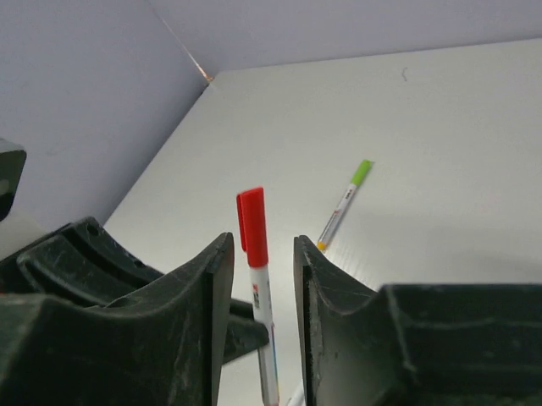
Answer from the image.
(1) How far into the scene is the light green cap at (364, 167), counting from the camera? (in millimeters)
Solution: 450mm
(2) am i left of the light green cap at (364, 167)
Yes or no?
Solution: Yes
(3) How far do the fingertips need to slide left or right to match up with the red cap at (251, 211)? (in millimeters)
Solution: 10mm to the left
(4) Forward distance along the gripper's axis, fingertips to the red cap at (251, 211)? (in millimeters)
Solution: 16mm
